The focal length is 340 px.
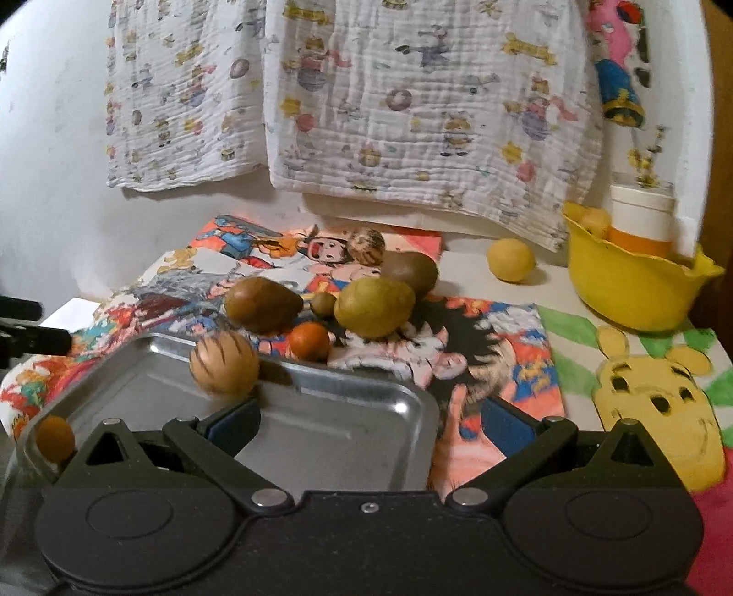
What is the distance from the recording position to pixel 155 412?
225 mm

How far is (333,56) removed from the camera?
1.224ft

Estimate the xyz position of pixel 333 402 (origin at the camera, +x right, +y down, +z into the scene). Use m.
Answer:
(-0.027, 0.063, 0.244)

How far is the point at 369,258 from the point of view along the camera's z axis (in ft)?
1.450

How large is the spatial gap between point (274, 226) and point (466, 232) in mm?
326

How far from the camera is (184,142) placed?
52.2 cm

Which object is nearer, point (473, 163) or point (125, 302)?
point (125, 302)

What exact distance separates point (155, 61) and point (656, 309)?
0.899 metres

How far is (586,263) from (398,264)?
0.209m

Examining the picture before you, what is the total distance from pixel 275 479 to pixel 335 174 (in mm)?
398

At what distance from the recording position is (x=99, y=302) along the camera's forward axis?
92.1cm

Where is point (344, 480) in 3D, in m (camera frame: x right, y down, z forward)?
(-0.016, 0.097, 0.185)

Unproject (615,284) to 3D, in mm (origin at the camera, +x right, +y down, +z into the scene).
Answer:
(250, -33, 285)

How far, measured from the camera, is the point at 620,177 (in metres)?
0.280

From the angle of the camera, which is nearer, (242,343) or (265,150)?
(242,343)

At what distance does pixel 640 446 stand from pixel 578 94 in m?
0.428

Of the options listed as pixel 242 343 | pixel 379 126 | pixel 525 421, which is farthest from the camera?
pixel 379 126

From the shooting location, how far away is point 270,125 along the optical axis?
41.3 centimetres

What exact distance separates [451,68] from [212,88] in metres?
0.399

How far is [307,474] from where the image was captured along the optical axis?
0.621 ft

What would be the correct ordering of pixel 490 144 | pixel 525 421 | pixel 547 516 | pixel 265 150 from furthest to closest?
1. pixel 265 150
2. pixel 490 144
3. pixel 525 421
4. pixel 547 516

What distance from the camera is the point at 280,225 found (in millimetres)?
569

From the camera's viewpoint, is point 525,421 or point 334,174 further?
point 334,174
